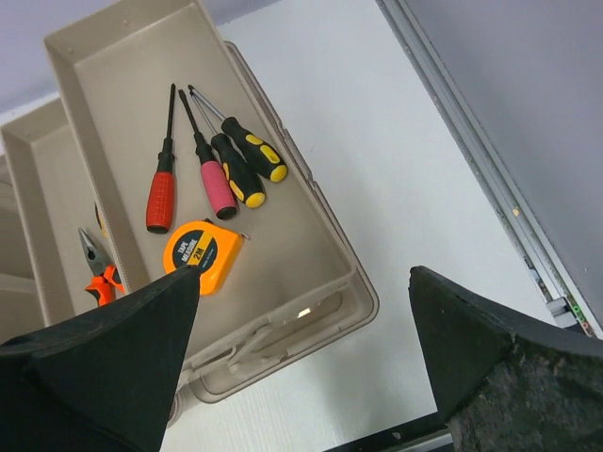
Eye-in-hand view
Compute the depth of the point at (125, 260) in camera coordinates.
approx. 309 millimetres
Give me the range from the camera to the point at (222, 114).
approx. 363 millimetres
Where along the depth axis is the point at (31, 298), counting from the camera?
approx. 519 millimetres
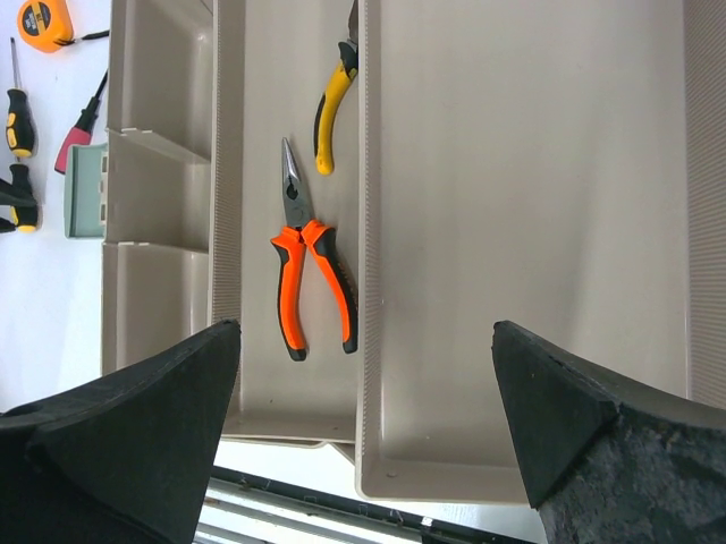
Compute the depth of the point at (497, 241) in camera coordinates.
approx. 238 millimetres
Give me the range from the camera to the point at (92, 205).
approx. 404 millimetres
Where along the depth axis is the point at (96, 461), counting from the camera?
approx. 72 millimetres
